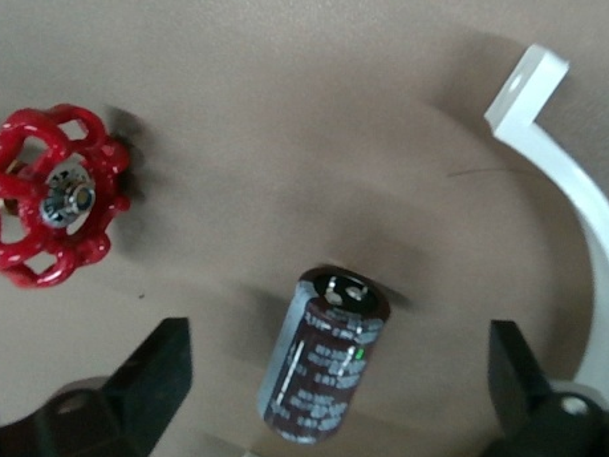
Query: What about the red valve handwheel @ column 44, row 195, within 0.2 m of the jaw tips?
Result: Yes.
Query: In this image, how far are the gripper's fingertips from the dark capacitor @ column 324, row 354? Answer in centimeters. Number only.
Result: 1.2
